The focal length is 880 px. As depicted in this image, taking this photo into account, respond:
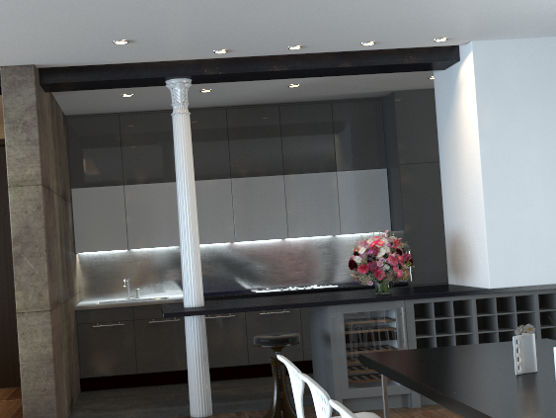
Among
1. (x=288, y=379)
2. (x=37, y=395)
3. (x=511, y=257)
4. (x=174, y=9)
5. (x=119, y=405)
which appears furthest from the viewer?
(x=288, y=379)

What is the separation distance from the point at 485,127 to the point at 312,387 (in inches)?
153

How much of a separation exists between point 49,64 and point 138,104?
2291 mm

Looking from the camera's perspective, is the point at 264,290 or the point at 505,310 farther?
the point at 264,290

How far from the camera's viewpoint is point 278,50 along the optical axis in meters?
7.20

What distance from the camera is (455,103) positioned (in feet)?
26.0

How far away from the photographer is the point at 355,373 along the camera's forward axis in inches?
285

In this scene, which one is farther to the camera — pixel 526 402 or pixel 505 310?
pixel 505 310

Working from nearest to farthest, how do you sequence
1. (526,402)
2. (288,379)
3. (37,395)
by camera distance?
1. (526,402)
2. (37,395)
3. (288,379)

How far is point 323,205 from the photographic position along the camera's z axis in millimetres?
9956

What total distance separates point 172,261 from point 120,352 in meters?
1.35

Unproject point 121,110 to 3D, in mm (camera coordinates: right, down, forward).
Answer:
(-1710, -1082, 9521)

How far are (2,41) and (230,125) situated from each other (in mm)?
3998

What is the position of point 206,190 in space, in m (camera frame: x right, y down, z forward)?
(-0.80, -0.21, 9.76)

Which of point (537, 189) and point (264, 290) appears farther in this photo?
point (264, 290)

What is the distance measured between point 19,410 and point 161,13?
437 cm

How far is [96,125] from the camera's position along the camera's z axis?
31.5 feet

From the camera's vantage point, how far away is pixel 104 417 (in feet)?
24.9

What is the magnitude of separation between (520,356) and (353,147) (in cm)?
588

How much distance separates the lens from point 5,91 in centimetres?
687

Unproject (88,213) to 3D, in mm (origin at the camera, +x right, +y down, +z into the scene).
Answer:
(-2096, 54, 9554)

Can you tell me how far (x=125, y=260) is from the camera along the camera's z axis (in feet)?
32.7

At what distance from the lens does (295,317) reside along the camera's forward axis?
30.9 ft
